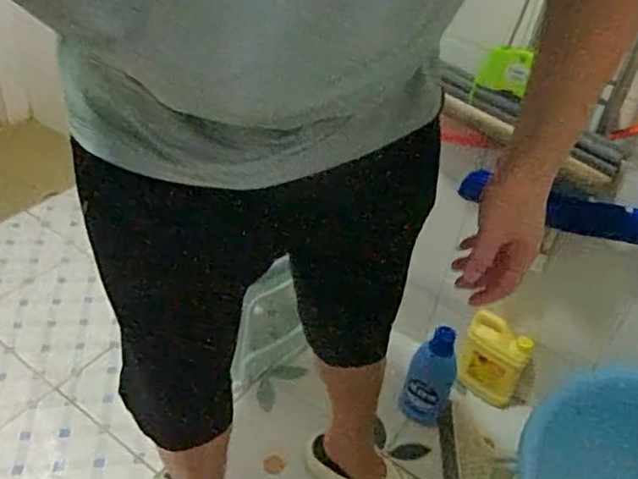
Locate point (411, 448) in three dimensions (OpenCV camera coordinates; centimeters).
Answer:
(17.8, 40.1, 116.7)

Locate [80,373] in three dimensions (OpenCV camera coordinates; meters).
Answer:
(-0.490, 0.276, 1.248)

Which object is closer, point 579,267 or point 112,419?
point 579,267

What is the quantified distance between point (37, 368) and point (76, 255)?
0.341 metres

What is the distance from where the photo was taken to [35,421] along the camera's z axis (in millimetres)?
1147

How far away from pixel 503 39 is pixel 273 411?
794mm

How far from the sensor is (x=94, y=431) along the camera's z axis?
114.5 centimetres

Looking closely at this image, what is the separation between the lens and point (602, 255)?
103.1 cm

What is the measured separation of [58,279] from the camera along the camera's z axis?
1.429 meters

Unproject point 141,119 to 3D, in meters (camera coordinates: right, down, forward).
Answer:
(-0.146, -0.098, 0.498)

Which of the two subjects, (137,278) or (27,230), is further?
(27,230)

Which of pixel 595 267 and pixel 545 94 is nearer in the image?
pixel 545 94

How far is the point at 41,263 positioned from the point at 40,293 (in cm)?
9.2

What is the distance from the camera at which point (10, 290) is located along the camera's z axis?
4.504 ft

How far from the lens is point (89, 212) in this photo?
0.611 m

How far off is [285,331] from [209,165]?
0.858m

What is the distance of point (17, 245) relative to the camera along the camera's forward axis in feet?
4.810

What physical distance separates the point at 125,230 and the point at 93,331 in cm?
78.0

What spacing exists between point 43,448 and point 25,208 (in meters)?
0.702

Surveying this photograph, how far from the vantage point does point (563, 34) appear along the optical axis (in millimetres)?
864

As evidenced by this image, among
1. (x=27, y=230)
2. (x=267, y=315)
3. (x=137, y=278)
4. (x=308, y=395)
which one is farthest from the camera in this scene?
(x=27, y=230)

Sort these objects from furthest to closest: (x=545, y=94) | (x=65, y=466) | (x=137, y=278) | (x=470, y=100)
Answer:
(x=65, y=466) → (x=470, y=100) → (x=545, y=94) → (x=137, y=278)

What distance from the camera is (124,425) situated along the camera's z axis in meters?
1.161
